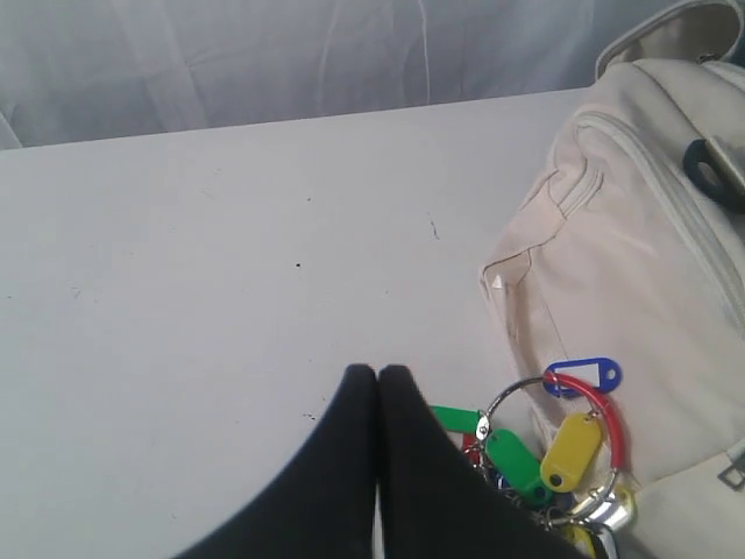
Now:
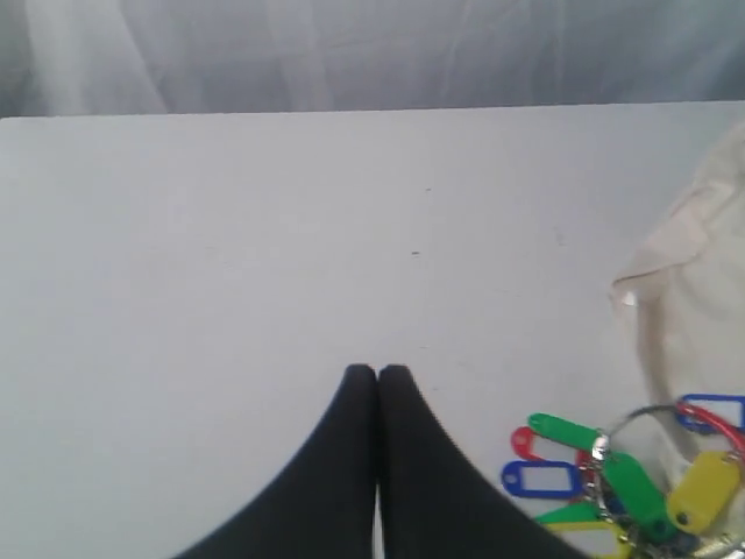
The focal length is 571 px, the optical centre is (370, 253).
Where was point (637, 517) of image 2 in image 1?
[518, 488]
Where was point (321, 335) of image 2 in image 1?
[207, 359]
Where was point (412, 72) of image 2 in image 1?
[284, 83]
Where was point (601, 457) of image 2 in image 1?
[483, 436]
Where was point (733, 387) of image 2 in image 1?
[592, 351]
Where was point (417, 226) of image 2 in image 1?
[299, 236]
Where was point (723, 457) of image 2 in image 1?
[586, 416]
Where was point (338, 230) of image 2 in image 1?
[219, 248]
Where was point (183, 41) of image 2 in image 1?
[35, 67]
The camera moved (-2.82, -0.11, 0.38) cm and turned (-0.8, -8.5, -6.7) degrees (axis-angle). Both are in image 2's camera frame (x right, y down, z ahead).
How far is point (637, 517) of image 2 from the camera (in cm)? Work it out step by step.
Same point in image 1: (518, 488)
Lens distortion: small
Corrected for the turn = (518, 488) rotated by (0.8, 8.5, 6.7) degrees = (581, 511)
Disparity in x = 581 − 637 = -56 px
Pixels from centre = 581 − 370 = 211 px
Depth = (focal length × move right − pixels from centre × move ahead) ÷ disparity = (571 × (-2.82) − 211 × 0.38) ÷ (-56) = (-1610.22 − 80.18) ÷ (-56) = -1690.4 ÷ (-56) = 30.2 cm
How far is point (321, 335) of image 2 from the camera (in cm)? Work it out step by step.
Same point in image 1: (207, 359)
Lens distortion: small
Corrected for the turn = (207, 359) rotated by (0.8, 8.5, 6.7) degrees = (285, 333)
Disparity in x = 285 − 321 = -36 px
Pixels from centre = 285 − 370 = -85 px
Depth = (focal length × move right − pixels from centre × move ahead) ÷ disparity = (571 × (-2.82) − (-85) × 0.38) ÷ (-36) = (-1610.22 − (-32.3)) ÷ (-36) = -1577.92 ÷ (-36) = 43.8 cm
